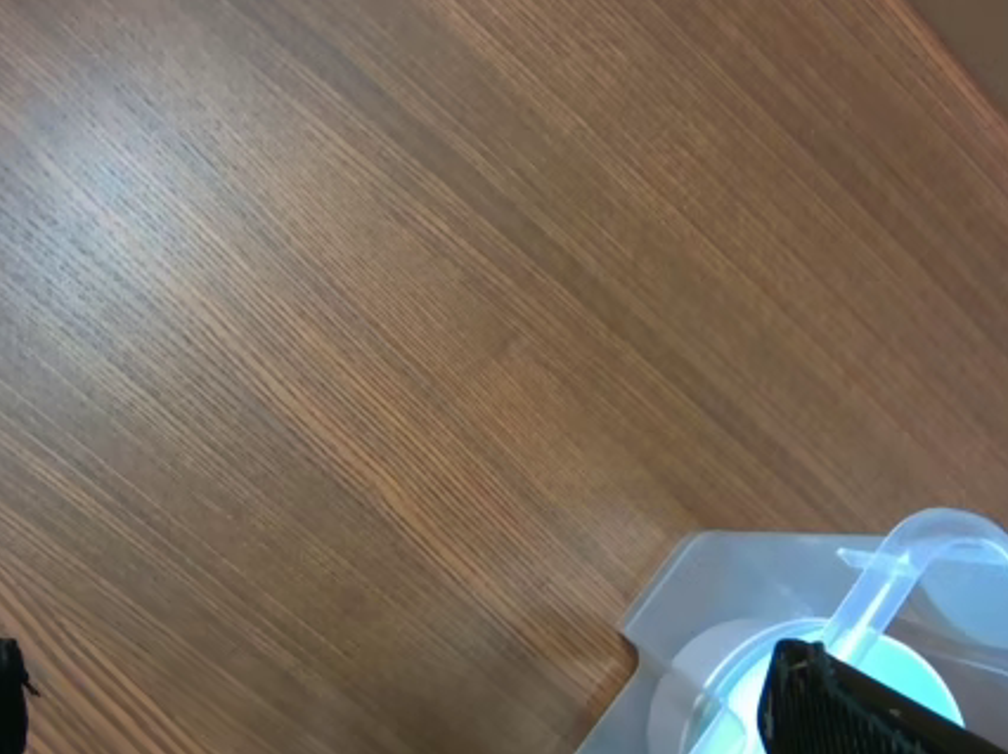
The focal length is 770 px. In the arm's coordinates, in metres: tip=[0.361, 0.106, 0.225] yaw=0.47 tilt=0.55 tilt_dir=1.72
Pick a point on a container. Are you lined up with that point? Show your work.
Container: pixel (947, 601)
Going straight down, the gripper lands at: (291, 517)
Offset right in the image ≈ 0.230 m
Offset up in the image ≈ -0.025 m
Image right, in the arm's axes = (cos(yaw), sin(yaw)) = (cos(0.47), sin(0.47)) = (0.892, 0.453)
Image up, in the arm's axes = (-sin(yaw), cos(yaw)) = (-0.453, 0.892)
Move = offset right * image right + offset up * image up = 0.230 * (0.892, 0.453) + (-0.025) * (-0.453, 0.892) = (0.216, 0.082) m
Target = tip + move = (0.361, 0.106) + (0.216, 0.082) = (0.577, 0.188) m
Distance to move = sqrt(0.216^2 + 0.082^2) = 0.231 m
Lined up (within 0.02 m)? 0.231 >= 0.02, so no
